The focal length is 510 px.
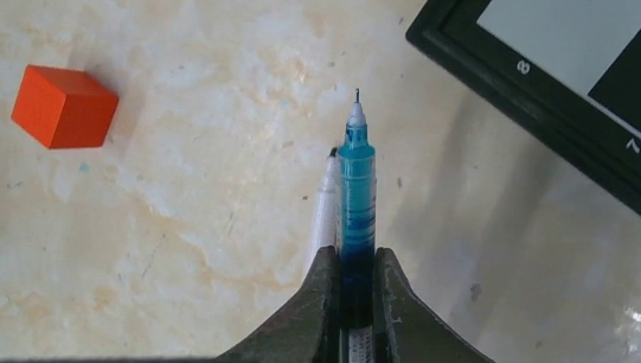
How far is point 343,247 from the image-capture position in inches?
4.99

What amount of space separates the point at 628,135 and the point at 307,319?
95 mm

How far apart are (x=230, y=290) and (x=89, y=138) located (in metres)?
0.089

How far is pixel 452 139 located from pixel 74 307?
0.195 metres

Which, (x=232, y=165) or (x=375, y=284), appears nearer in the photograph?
(x=375, y=284)

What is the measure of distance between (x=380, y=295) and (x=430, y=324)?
0.67 inches

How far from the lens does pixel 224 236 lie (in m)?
0.210

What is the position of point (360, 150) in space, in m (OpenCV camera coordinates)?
(0.009, -0.007, 0.117)

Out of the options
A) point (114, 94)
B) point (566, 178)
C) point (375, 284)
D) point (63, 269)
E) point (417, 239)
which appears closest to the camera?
point (375, 284)

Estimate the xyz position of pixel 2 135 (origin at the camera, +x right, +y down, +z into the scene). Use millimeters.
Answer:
(-153, -22, 264)

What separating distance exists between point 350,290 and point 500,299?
0.227ft

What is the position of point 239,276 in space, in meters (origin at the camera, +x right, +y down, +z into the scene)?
(-0.031, 0.038, 0.208)

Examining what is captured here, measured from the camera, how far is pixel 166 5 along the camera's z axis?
21.3 cm

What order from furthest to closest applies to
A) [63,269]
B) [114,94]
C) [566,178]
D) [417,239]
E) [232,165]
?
[63,269]
[114,94]
[232,165]
[417,239]
[566,178]

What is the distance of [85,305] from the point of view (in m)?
0.249

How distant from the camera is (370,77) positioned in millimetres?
176

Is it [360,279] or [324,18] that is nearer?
[360,279]

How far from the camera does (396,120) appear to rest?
0.568 feet

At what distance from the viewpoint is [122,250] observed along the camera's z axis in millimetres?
236

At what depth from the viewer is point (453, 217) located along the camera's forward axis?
0.167 m

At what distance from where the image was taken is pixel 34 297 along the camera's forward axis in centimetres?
26.4
